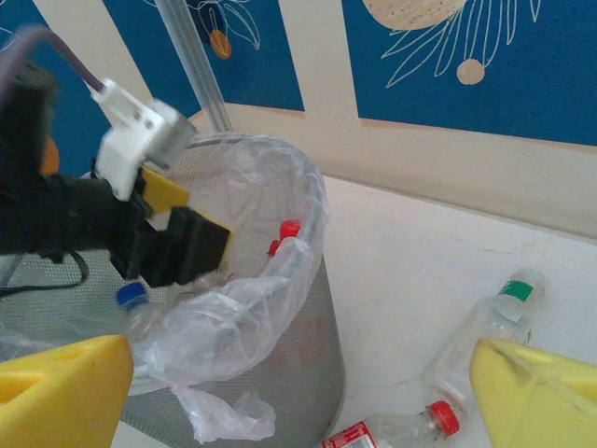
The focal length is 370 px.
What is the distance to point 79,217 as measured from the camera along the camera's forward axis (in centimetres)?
25.2

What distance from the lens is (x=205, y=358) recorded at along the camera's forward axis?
0.180 meters

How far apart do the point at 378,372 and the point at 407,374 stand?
0.110ft

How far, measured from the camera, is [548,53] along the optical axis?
1.381 feet

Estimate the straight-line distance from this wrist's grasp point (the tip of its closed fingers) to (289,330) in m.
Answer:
0.170

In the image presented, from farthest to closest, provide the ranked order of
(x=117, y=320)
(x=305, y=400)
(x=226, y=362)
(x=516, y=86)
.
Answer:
(x=516, y=86) → (x=117, y=320) → (x=305, y=400) → (x=226, y=362)

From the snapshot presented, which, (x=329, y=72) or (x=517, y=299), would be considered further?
(x=329, y=72)

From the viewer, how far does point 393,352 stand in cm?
45.4

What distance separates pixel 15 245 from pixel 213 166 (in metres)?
0.195

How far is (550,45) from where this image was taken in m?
0.415

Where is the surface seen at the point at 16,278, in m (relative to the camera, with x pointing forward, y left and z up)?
(0.291, 0.225, -0.044)

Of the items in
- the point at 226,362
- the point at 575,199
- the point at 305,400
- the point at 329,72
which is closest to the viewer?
the point at 226,362

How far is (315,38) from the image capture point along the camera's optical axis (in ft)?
1.982

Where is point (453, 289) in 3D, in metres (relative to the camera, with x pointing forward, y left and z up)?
(0.497, -0.214, -0.090)

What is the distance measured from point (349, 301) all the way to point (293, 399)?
0.792 ft

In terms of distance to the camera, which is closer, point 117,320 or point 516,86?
point 117,320

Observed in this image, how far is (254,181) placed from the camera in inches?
14.48

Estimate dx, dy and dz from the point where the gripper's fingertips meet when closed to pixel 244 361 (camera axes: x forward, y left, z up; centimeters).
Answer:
(10.1, 2.9, -4.0)

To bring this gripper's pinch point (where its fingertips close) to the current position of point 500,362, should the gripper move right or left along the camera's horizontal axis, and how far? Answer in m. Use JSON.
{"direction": "right", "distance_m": 0.045}

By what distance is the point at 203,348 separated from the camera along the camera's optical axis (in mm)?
179

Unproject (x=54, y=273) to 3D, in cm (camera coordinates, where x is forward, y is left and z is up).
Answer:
(32.5, 21.6, -4.5)

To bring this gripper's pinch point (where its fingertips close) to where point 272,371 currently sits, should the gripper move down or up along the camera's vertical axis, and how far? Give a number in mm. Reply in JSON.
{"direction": "down", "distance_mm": 70}

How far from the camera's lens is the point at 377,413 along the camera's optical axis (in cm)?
40.6

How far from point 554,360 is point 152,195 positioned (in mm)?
308

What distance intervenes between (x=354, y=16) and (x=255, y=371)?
51.3 centimetres

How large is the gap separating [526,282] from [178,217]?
0.396m

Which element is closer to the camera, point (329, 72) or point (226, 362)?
point (226, 362)
